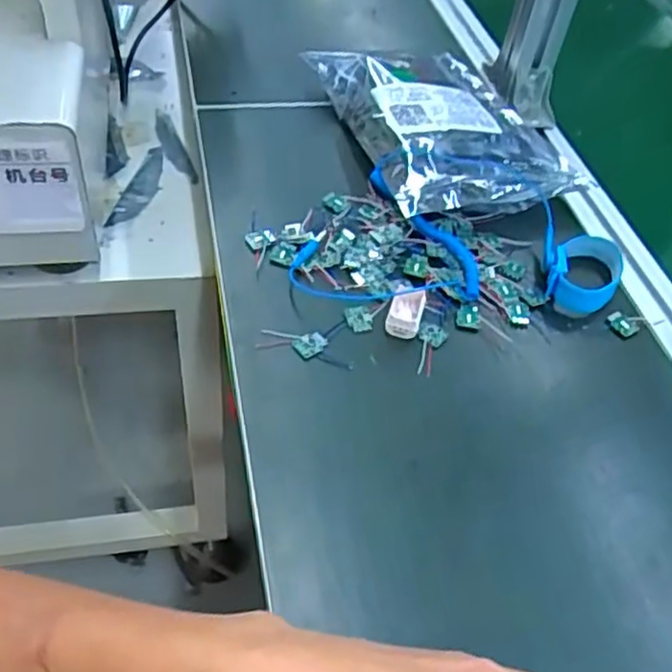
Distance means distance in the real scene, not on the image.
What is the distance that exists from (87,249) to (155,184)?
145mm

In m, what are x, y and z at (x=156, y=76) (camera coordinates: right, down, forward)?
(-0.210, -0.304, 0.816)

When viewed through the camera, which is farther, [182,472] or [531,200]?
[182,472]

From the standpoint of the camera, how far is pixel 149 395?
129.6 cm

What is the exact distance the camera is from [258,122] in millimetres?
637

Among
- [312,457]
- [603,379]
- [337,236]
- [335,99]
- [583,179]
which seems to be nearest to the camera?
[312,457]

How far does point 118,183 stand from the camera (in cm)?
67.8

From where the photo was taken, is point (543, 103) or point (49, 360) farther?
point (49, 360)

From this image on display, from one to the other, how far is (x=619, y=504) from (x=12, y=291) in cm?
49.6

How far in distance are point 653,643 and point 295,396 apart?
0.234 m

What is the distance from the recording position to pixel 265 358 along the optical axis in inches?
17.59

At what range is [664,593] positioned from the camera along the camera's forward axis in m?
0.371

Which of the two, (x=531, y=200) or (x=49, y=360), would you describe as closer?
(x=531, y=200)

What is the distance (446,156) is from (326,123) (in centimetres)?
13.6

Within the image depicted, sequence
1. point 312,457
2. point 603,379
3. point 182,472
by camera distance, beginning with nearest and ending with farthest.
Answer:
point 312,457 < point 603,379 < point 182,472

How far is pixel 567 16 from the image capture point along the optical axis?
62.7 centimetres

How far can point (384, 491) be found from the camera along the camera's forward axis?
0.404 metres

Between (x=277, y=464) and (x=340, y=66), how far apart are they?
1.325 ft

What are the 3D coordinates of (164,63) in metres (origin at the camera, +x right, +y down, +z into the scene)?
(-0.211, -0.336, 0.859)

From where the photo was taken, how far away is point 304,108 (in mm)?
652

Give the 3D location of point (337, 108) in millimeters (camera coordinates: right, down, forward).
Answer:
(1, -211, 648)

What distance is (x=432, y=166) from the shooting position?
0.548m

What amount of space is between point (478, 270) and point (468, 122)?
156 mm
